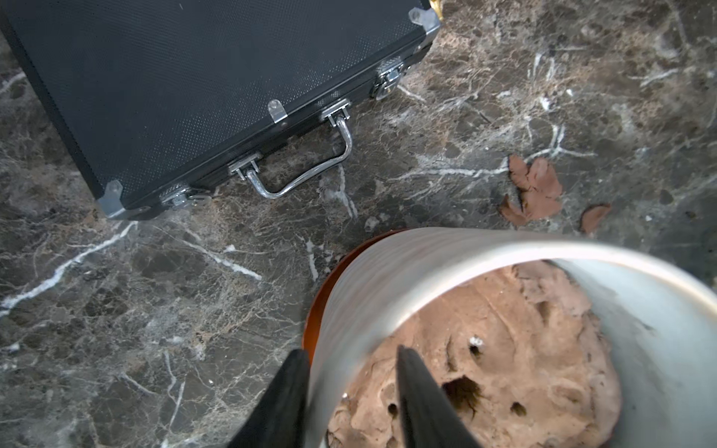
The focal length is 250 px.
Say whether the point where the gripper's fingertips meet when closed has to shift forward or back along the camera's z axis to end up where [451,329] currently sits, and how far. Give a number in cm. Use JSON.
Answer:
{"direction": "forward", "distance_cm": 2.5}

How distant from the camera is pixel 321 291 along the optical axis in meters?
0.25

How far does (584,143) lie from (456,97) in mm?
152

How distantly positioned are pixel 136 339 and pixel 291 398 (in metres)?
0.28

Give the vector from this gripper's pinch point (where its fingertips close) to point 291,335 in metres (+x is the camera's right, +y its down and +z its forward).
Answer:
(-0.062, 0.063, 0.162)

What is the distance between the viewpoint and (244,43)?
0.19 m

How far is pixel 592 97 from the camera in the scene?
0.907ft

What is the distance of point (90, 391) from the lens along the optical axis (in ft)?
0.81

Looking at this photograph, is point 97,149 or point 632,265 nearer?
point 632,265

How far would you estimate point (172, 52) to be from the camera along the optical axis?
0.19 metres

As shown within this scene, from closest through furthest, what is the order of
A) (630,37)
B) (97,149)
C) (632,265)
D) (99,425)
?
(632,265)
(97,149)
(99,425)
(630,37)

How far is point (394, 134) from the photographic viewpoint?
26.3cm

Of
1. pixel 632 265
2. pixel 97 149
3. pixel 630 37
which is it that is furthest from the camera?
pixel 630 37

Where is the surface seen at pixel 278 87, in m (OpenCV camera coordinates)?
(-0.058, -0.095, 0.196)

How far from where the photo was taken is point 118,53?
0.619 ft

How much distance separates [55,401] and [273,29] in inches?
15.14

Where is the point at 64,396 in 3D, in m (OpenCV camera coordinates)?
(-0.281, 0.164, 0.245)

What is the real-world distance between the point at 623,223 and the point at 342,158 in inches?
12.54

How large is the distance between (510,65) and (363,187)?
0.658 feet

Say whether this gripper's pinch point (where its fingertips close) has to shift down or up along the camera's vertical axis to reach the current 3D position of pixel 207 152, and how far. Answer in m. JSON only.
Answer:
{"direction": "up", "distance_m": 0.097}

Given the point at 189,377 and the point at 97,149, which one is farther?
the point at 189,377

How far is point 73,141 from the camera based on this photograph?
0.618 feet

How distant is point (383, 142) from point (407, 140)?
0.03m

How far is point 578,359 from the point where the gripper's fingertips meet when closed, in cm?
11.4

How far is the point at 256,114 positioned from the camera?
195mm

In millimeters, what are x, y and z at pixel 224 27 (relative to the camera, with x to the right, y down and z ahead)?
(-98, -136, 193)

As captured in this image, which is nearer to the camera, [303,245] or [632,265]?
[632,265]
